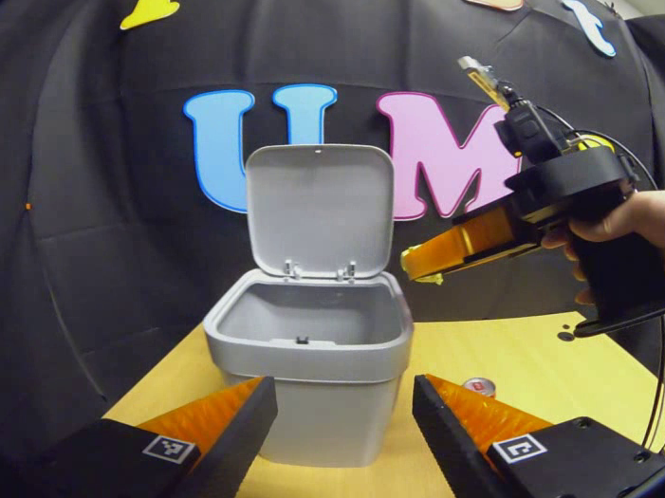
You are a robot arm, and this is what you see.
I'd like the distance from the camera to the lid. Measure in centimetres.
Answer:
39.0 centimetres
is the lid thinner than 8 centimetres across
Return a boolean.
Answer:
false
